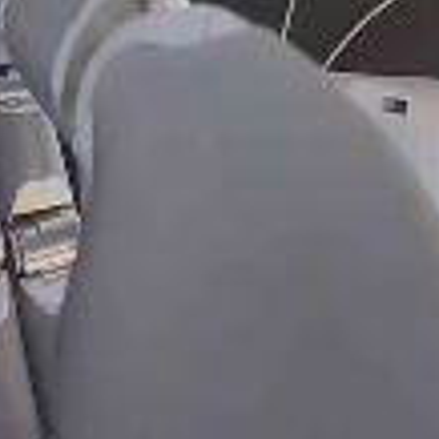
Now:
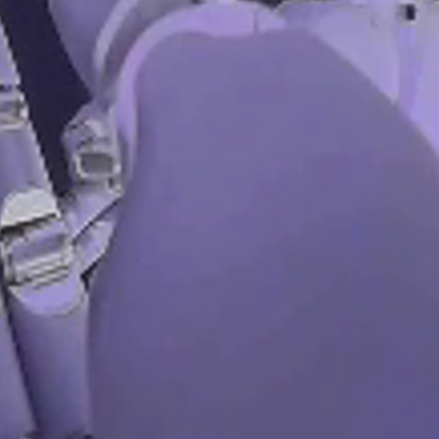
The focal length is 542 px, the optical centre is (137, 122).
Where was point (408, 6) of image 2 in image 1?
[399, 100]
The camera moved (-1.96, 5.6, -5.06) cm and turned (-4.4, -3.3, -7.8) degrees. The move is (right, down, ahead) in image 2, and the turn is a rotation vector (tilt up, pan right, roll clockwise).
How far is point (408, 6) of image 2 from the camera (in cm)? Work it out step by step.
Same point in image 1: (399, 100)
Lens distortion: too large to triangulate
Depth by eye ≈ 34.8 cm
